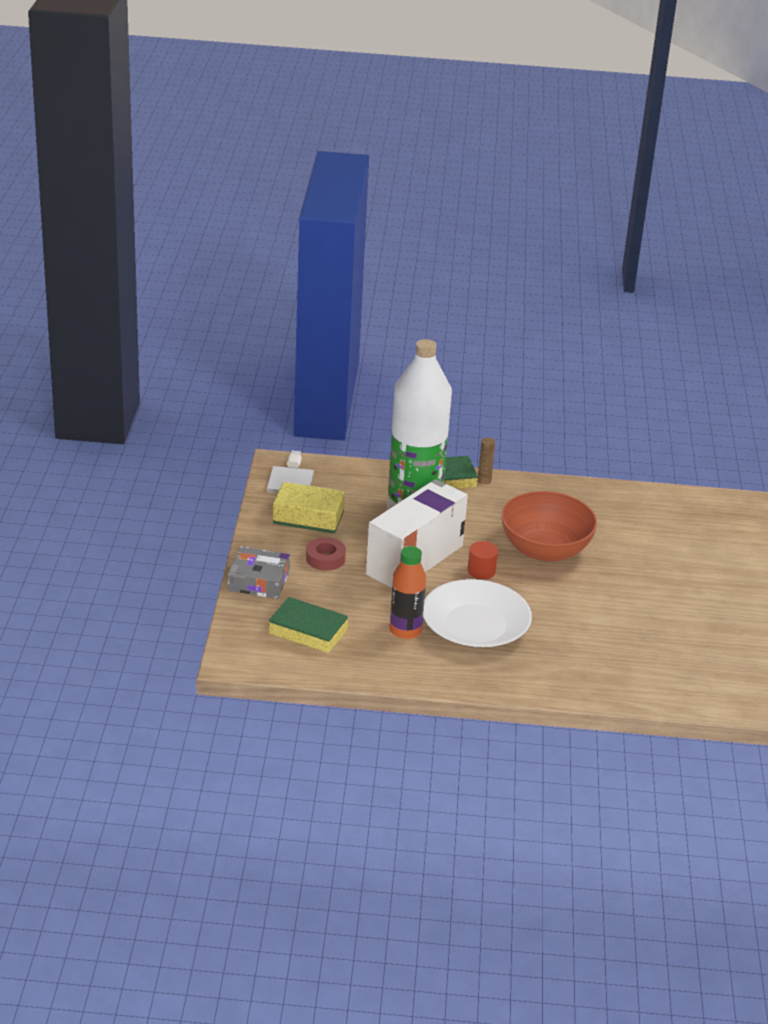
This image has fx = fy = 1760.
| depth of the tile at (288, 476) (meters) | 2.89 |
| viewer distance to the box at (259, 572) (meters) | 2.63 |
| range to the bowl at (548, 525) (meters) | 2.81 |
